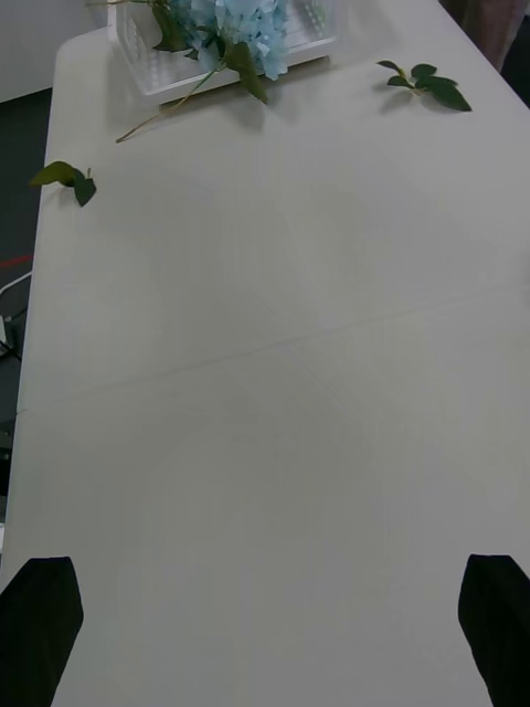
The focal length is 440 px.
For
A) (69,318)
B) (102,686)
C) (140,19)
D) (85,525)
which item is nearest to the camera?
(102,686)

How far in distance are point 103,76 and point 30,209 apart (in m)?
1.260

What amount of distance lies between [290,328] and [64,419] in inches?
10.90

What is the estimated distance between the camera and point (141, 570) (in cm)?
40.0

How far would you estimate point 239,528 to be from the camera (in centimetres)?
40.2

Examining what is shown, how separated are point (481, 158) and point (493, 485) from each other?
0.421 m

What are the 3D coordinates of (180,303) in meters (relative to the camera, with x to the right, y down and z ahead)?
(-0.098, -0.064, 0.539)

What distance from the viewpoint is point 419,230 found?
52.3cm

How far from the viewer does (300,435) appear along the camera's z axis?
1.418 ft

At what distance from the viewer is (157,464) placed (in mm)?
446

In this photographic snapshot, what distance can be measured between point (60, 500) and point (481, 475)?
412 mm

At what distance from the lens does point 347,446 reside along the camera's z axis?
0.418 metres

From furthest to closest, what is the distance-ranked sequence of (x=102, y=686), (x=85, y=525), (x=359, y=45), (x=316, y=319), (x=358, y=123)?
(x=359, y=45) → (x=358, y=123) → (x=316, y=319) → (x=85, y=525) → (x=102, y=686)

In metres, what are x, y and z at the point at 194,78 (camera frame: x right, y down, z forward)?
(-0.105, -0.447, 0.696)

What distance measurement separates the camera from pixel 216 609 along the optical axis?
0.374 m

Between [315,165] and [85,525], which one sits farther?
[315,165]

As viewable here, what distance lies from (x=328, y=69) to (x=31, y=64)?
222.0 centimetres

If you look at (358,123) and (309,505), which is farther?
(358,123)

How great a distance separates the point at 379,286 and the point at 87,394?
35.8 cm

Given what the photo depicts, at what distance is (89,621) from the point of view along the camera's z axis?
388 millimetres

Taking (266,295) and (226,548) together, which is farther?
(266,295)

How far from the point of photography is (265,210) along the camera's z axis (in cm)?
58.6

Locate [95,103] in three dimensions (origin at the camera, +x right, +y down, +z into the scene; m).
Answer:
(-0.305, -0.468, 0.798)
